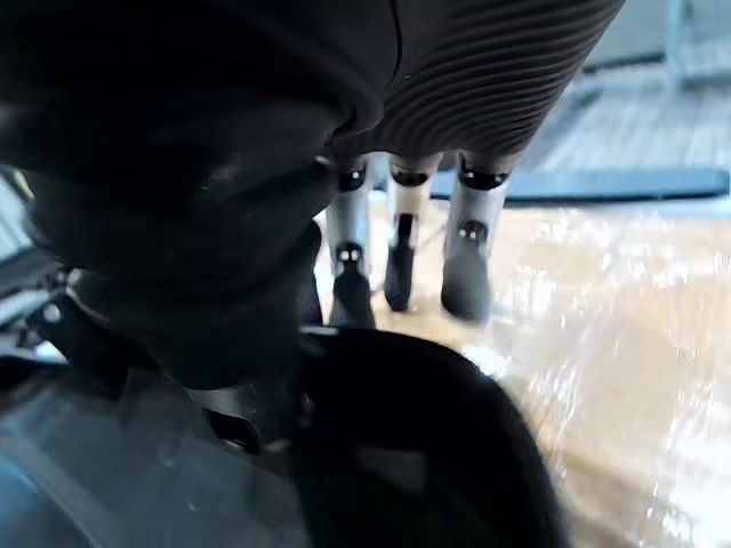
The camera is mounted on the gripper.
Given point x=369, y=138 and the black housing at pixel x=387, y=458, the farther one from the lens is the black housing at pixel x=387, y=458.
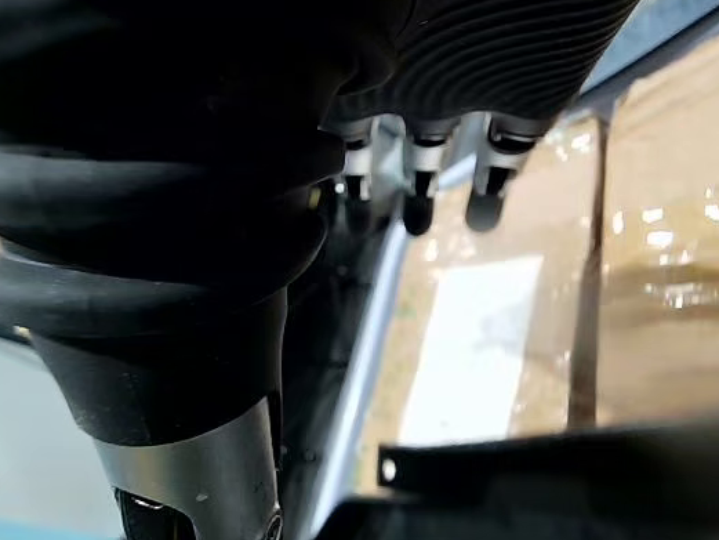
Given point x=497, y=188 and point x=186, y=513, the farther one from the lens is point x=497, y=188.
